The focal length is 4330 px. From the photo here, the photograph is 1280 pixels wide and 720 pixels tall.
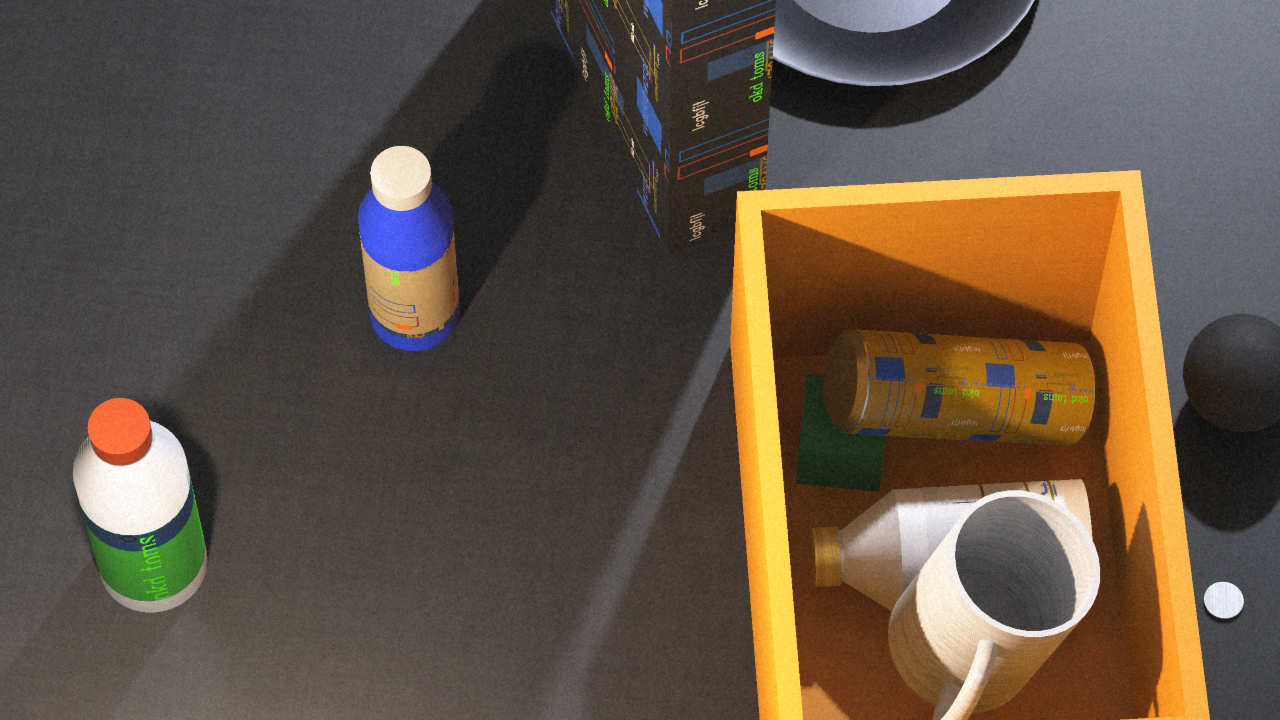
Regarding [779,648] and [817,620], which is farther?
[817,620]

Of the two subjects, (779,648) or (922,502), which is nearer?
(779,648)

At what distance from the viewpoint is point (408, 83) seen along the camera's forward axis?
7.745 feet

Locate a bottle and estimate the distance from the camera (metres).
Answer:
(139, 508), 2.116 metres

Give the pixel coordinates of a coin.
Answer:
(1223, 600)

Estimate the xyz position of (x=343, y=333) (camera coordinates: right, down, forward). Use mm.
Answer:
(-157, -14, 2294)

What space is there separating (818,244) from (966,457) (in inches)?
6.36

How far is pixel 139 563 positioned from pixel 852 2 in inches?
20.41

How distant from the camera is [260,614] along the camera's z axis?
2223 mm

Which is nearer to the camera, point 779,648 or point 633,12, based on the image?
point 779,648

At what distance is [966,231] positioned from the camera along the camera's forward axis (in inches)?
85.37

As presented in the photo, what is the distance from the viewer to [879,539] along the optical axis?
7.140 ft

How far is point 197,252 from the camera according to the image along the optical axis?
7.595ft

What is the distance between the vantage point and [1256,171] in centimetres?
233.7

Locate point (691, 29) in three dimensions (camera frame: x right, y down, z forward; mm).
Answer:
(25, -161, 2109)

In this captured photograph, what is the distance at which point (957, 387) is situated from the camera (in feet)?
7.17

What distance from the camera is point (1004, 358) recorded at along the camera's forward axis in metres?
2.20

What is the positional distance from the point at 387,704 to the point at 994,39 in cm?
49.7

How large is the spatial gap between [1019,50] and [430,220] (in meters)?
0.38
